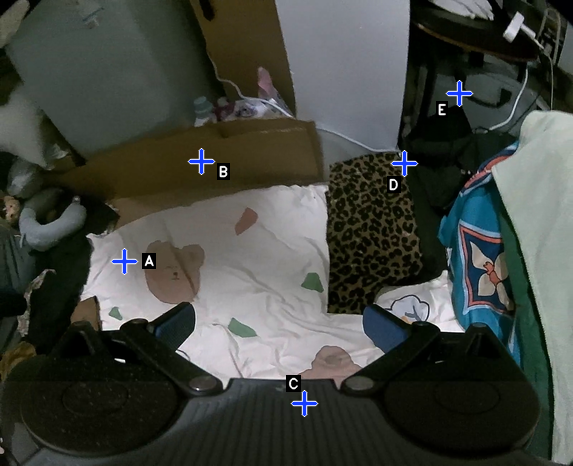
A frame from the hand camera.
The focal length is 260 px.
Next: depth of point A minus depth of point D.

0.095 metres

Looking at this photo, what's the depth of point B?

0.670 metres

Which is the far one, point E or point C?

point E

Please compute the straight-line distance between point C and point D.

0.671 metres

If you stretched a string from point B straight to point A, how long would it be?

0.369 metres

